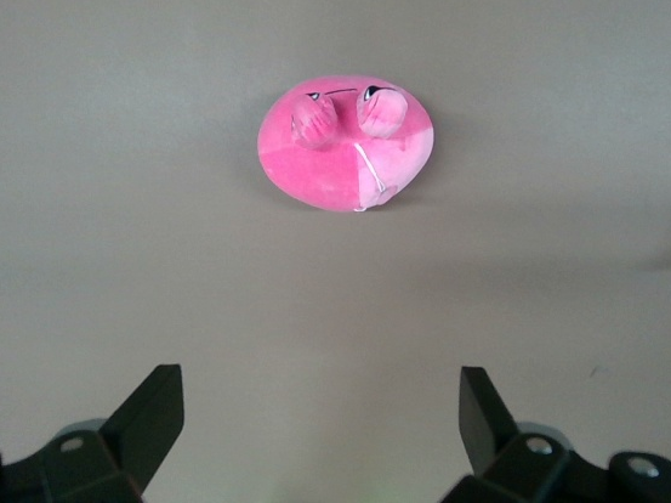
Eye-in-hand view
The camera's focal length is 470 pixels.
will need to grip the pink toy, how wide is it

I'd put it at 186 millimetres.

